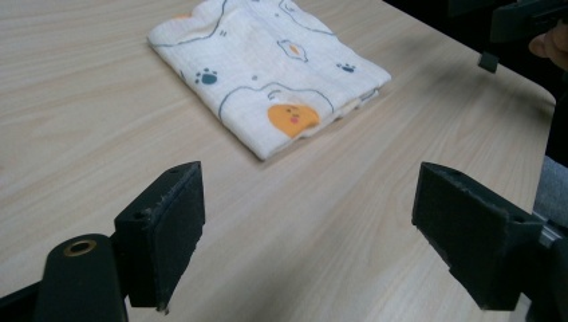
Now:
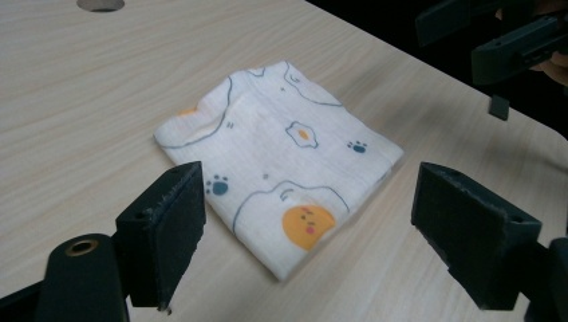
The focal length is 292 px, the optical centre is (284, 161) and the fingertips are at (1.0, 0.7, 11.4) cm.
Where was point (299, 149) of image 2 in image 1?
[289, 59]
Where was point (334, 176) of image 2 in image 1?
[321, 82]
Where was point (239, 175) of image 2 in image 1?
[229, 72]
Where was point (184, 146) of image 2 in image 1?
[176, 45]
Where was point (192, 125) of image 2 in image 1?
[185, 27]
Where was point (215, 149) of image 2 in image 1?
[207, 50]
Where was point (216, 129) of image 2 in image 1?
[209, 35]
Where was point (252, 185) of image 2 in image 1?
[241, 81]
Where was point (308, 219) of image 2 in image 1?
[293, 112]
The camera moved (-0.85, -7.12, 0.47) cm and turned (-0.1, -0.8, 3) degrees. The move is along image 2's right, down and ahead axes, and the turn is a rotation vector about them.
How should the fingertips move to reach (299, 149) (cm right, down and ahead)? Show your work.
Match in image 1: (289, 59)
Lens distortion: small
Corrected for the turn = (289, 59) rotated by (0.1, 0.8, -3) degrees = (288, 58)
Disparity in y = 58 − 149 = -91 px
Pixels from centre = 58 − 161 = -103 px
Depth = (focal length × move down − pixels from centre × move ahead) ÷ disparity = (292 × (-7.12) − (-103) × 0.47) ÷ (-91) = (-2079.04 − (-48.41)) ÷ (-91) = -2030.63 ÷ (-91) = 22.3 cm
Right of the camera = (x − centre x) × depth ÷ focal length = (299 − 284) × 22.3 ÷ 292 = 1.1 cm
Down from the camera = (y − centre y) × depth ÷ focal length = (149 − 161) × 22.3 ÷ 292 = -0.9 cm
Offset = (right, down, depth) − fingertips = (1.1, -0.9, 22.3) − (1.0, 0.7, 11.4) = (0.1, -1.6, 10.9) cm
Between the fingers? no
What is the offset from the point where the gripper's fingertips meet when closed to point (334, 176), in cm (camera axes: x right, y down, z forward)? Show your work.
Match in image 1: (321, 82)
Lens distortion: small
Corrected for the turn = (321, 82) rotated by (0.1, 0.8, -3) degrees = (321, 79)
Disparity in y = 79 − 176 = -97 px
Pixels from centre = 79 − 161 = -82 px
Depth = (focal length × move down − pixels from centre × move ahead) ÷ disparity = (292 × (-7.12) − (-82) × 0.47) ÷ (-97) = (-2079.04 − (-38.54)) ÷ (-97) = -2040.5 ÷ (-97) = 21.0 cm
Right of the camera = (x − centre x) × depth ÷ focal length = (334 − 284) × 21.0 ÷ 292 = 3.6 cm
Down from the camera = (y − centre y) × depth ÷ focal length = (176 − 161) × 21.0 ÷ 292 = 1.1 cm
Offset = (right, down, depth) − fingertips = (3.6, 1.1, 21.0) − (1.0, 0.7, 11.4) = (2.6, 0.4, 9.6) cm
Between the fingers? no
